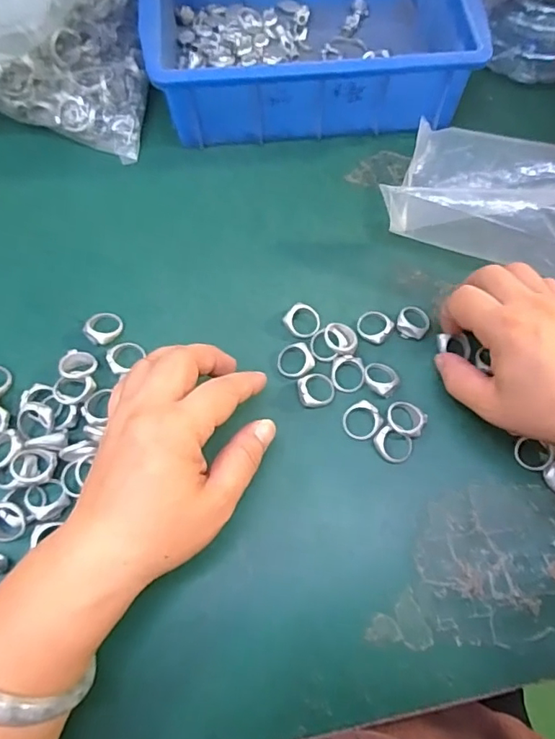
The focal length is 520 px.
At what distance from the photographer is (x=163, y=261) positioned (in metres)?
0.375

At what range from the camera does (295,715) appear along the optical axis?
0.273m

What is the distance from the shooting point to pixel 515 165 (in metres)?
0.368

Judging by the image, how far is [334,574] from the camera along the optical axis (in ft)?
0.981

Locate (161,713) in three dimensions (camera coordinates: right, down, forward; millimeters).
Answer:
(-59, 175, 275)

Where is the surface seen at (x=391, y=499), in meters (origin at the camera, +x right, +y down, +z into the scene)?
(0.069, 0.078, 0.313)

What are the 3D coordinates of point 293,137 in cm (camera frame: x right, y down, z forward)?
(1.3, -18.5, 40.8)

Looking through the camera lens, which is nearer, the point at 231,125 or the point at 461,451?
the point at 461,451

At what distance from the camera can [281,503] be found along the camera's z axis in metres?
0.312

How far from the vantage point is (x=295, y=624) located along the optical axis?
0.290 metres

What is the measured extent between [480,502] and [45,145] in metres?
0.409

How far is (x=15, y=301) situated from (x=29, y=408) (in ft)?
0.291

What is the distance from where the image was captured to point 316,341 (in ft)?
1.142

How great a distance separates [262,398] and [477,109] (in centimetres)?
30.4

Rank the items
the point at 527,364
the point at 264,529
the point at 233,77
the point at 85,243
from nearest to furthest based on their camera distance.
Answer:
the point at 527,364, the point at 264,529, the point at 233,77, the point at 85,243

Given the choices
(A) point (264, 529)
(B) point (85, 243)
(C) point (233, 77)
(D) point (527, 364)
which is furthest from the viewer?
(B) point (85, 243)

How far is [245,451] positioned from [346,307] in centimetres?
13.7

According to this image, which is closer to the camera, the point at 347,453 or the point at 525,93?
the point at 347,453

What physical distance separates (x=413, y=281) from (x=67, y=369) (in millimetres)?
240

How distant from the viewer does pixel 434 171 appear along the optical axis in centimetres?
37.9

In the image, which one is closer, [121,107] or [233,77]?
[233,77]

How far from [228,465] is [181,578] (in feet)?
0.272

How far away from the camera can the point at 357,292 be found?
0.366m
